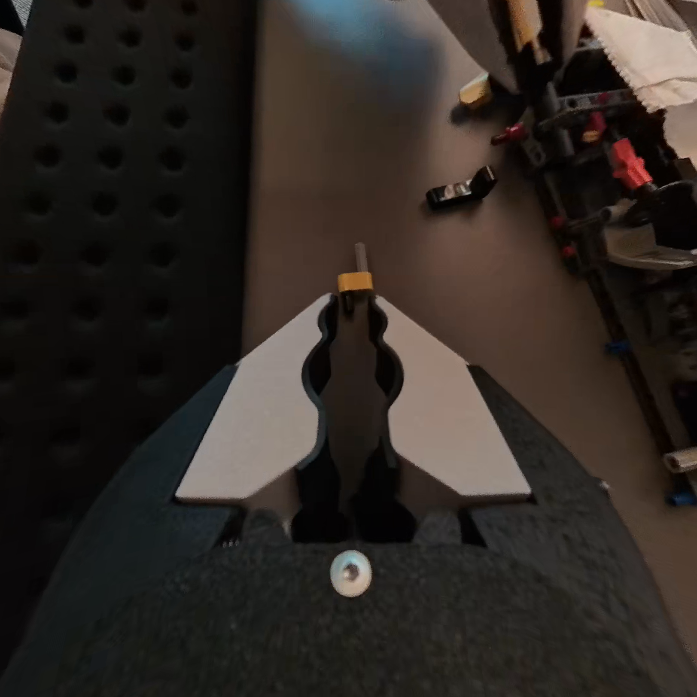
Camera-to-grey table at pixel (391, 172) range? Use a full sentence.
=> The camera is separated from the grey table at pixel (391, 172) by 17.1 cm.
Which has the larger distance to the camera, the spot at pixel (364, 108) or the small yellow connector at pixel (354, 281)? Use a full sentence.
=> Comparing the spot at pixel (364, 108) with the small yellow connector at pixel (354, 281), the object at greater depth is the spot at pixel (364, 108).
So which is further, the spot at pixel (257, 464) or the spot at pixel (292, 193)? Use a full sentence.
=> Comparing the spot at pixel (257, 464) with the spot at pixel (292, 193), the object at greater depth is the spot at pixel (292, 193).
